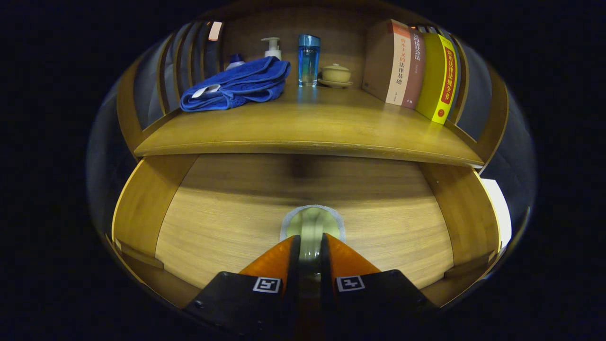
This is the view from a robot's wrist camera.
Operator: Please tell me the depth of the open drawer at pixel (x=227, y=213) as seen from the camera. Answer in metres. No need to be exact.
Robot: That's 0.20 m.
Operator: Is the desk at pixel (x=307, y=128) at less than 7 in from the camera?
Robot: yes
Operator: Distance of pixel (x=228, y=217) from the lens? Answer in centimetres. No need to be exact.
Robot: Roughly 20 cm.
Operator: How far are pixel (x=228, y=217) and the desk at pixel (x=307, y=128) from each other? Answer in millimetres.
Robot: They're about 178 mm apart.
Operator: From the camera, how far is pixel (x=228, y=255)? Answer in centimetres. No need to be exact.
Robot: Approximately 16 cm.
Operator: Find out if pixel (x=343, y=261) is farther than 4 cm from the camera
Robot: yes
